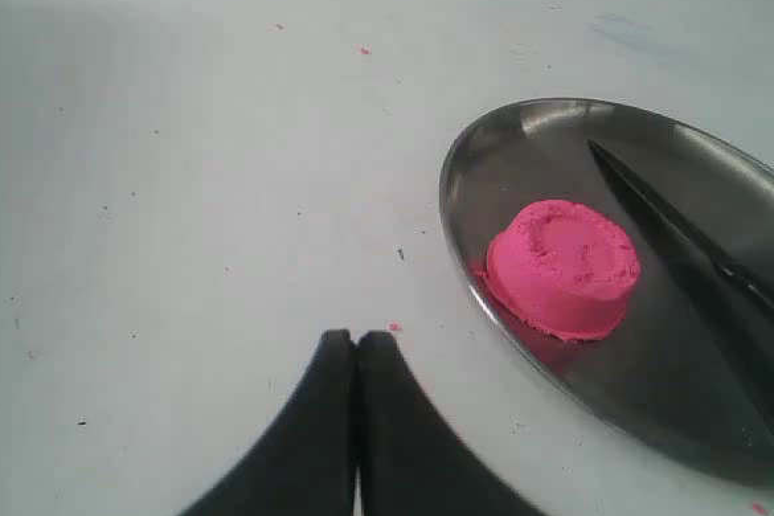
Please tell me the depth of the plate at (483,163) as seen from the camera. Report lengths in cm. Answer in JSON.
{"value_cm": 39.1}
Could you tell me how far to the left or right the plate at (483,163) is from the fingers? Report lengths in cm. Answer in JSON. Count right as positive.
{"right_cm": 7.9}
